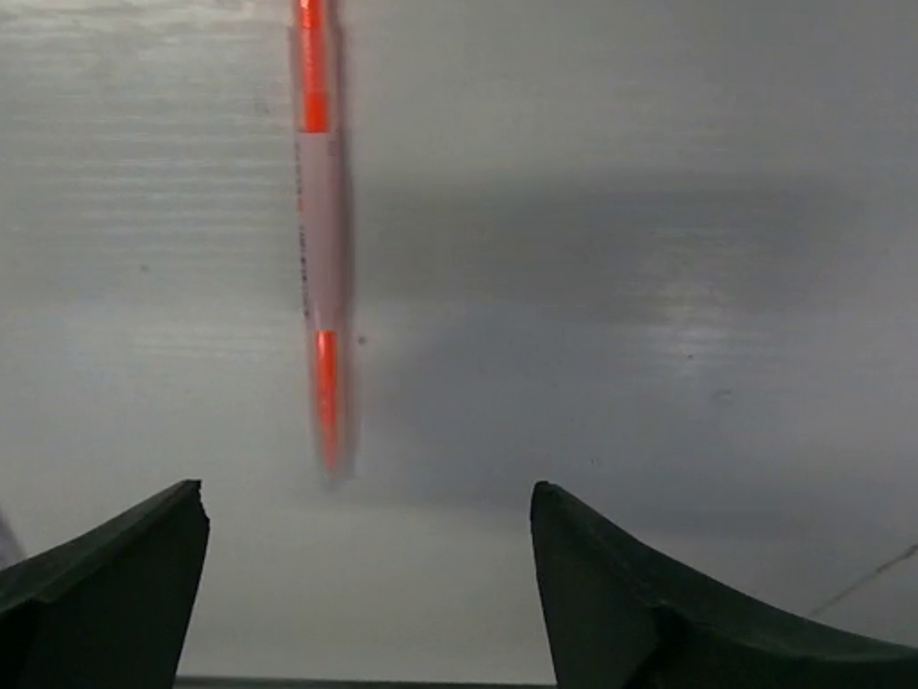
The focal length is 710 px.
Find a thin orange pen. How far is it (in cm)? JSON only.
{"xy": [316, 29], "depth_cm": 15.4}
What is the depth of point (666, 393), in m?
0.19
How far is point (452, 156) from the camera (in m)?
0.17
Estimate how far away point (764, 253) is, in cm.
17.4
